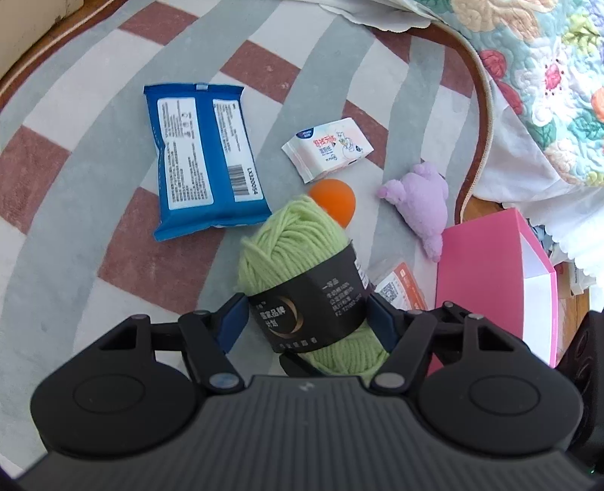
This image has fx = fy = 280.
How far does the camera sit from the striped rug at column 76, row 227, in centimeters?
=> The striped rug at column 76, row 227 is at a depth of 14.0 centimeters.
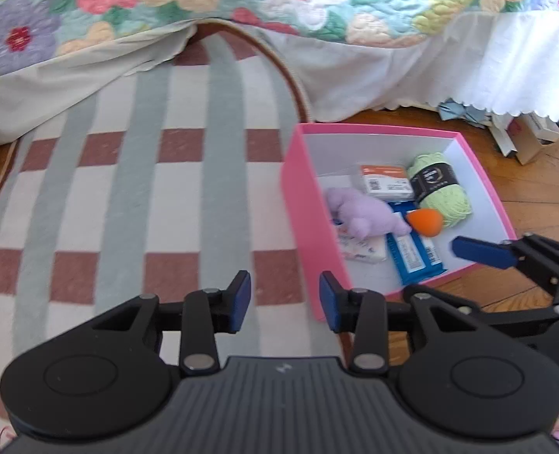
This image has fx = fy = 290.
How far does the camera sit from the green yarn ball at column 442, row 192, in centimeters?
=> The green yarn ball at column 442, row 192 is at a depth of 37.0 centimeters.
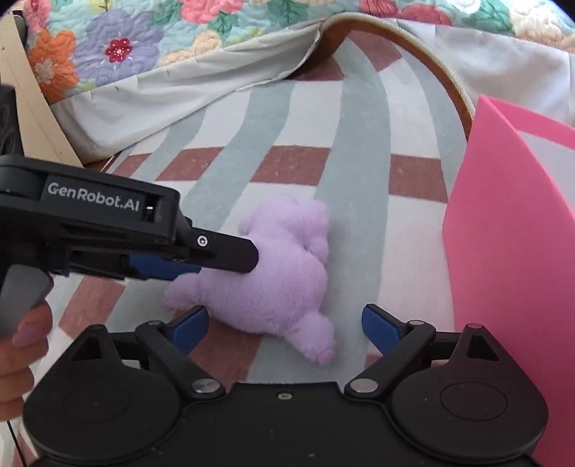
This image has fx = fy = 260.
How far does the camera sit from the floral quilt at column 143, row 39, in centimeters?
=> The floral quilt at column 143, row 39 is at a depth of 28.0 centimeters.
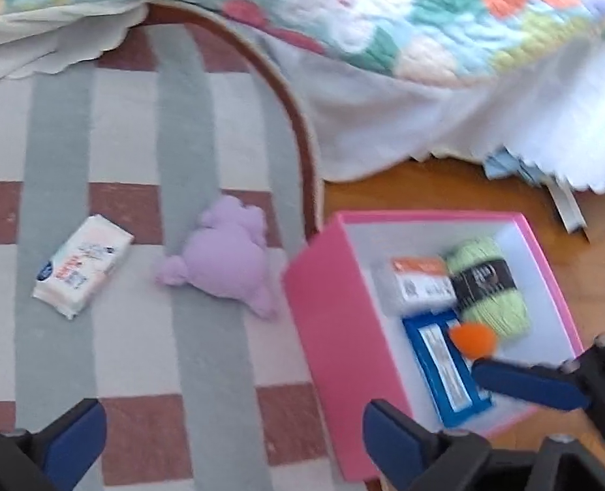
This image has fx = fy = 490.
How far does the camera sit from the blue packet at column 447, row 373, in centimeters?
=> The blue packet at column 447, row 373 is at a depth of 46.8 centimeters.
